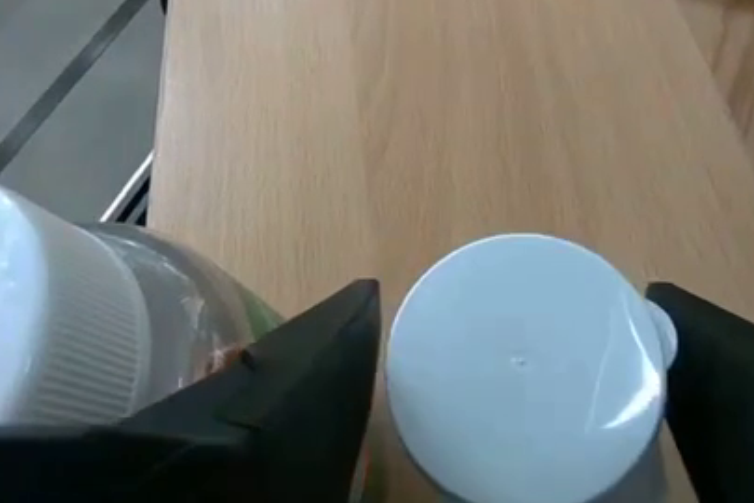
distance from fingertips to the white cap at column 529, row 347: 33 mm
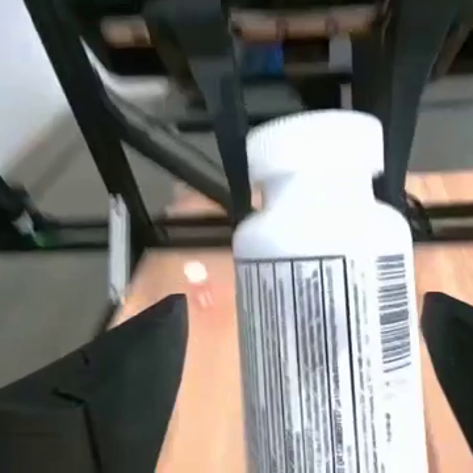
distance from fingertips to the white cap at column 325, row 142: 49 mm
